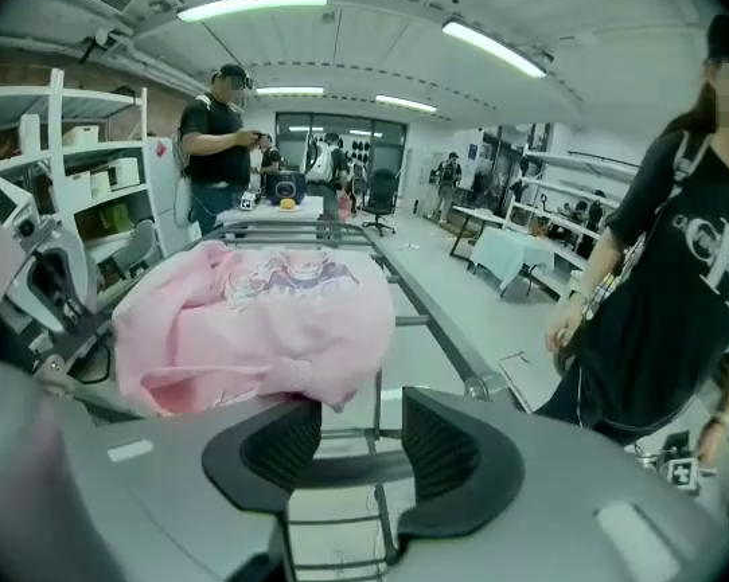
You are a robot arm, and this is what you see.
What's the depth to the point at (284, 198)?
1: 59.9 cm 2: 15.3 cm 3: 118.3 cm 4: 30.3 cm
3
how far between the point at (272, 206) and the point at (197, 133)
1: 65.6 cm 2: 39.7 cm
1
which of the point at (439, 377) and the point at (513, 289) does the camera see from farther away
1: the point at (513, 289) 2: the point at (439, 377)
1
